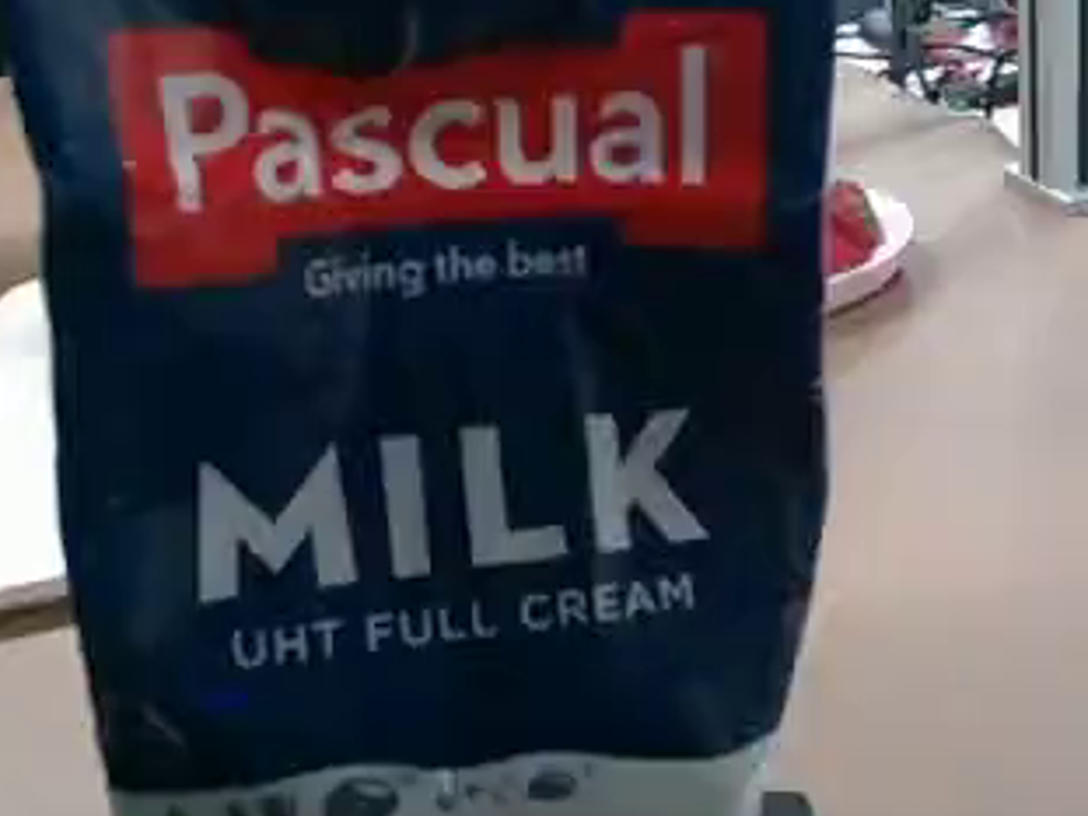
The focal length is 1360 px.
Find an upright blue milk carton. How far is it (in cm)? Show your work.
Location: (435, 429)
Opposite edges: (59, 419), (825, 432)
Span in pixels = √((825 - 59)² + (432 - 419)²) = 766 px
Real span ≈ 5.6 cm
Depth = focal length × real span / span in pixels = 1360 × 5.6 / 766 = 9.9 cm
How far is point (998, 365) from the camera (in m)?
0.544
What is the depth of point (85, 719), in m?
0.404
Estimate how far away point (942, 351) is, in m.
0.562
